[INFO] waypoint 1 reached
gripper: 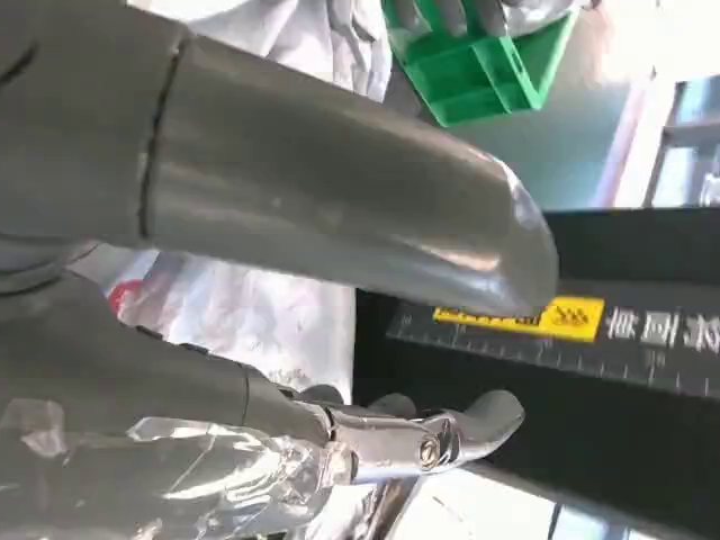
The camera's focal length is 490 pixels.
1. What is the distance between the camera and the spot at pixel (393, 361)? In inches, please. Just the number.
11.2
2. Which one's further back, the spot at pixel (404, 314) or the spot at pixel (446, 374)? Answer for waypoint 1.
spot at pixel (404, 314)
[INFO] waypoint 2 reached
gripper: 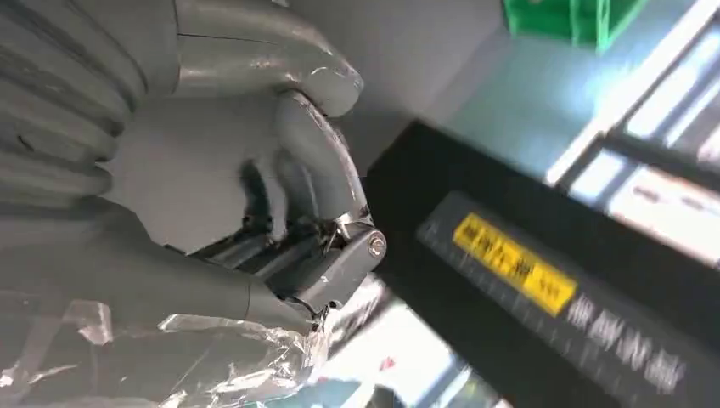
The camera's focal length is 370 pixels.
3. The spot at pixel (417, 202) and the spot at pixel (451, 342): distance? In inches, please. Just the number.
5.2
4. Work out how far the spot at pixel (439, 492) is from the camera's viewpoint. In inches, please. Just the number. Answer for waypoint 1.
14.1
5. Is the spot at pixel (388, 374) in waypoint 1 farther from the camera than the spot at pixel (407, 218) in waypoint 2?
No
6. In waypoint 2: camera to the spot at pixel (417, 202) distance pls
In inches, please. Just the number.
13.8
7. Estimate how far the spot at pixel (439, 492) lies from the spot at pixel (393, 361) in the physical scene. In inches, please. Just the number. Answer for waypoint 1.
5.5
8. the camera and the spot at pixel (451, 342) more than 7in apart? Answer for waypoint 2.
Yes
